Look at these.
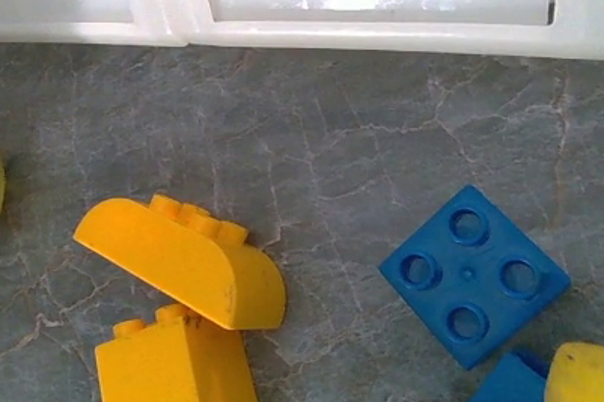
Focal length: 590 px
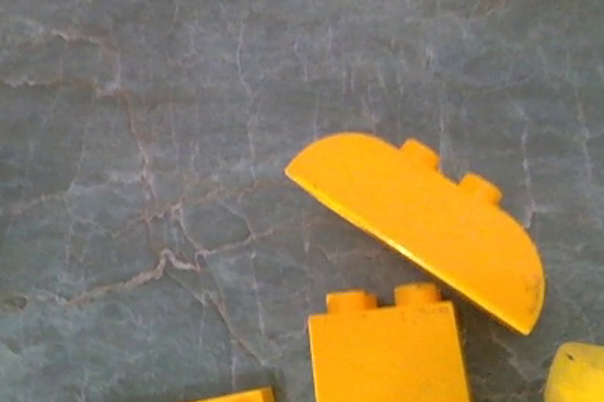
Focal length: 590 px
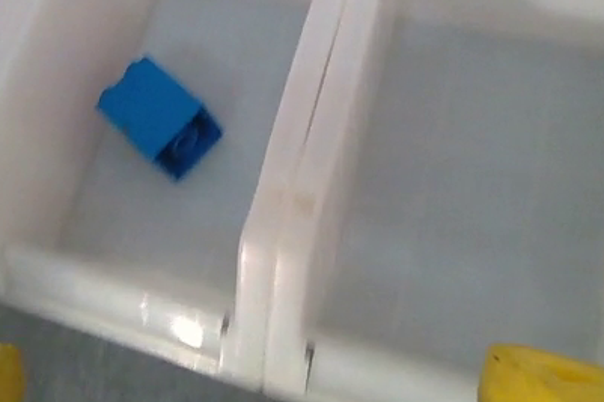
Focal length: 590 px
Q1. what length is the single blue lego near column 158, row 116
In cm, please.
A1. 5 centimetres end to end.

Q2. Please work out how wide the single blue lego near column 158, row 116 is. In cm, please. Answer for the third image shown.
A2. About 3 centimetres.

